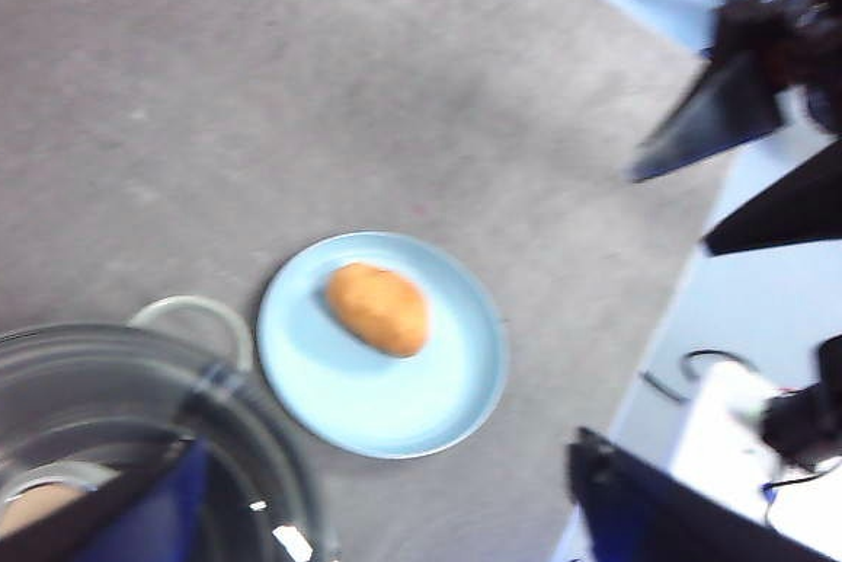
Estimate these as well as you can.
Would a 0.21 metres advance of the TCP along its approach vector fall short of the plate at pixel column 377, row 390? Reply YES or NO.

YES

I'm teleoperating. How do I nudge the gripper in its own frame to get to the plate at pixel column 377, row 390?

0.008 metres left, 0.165 metres down, 0.355 metres forward

